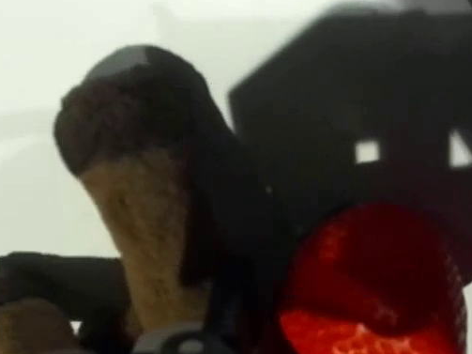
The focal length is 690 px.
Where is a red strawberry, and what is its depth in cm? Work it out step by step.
Position in the image: (372, 307)
Edge pixels: (280, 303), (464, 303)
Size in pixels = 464 - 280 = 184 px
Physical size: about 4.1 cm
Depth = focal length * physical size / size in pixels = 690 * 4.1 / 184 = 15.4 cm
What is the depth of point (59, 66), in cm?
16.5
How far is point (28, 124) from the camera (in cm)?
17.7
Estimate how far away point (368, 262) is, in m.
0.15
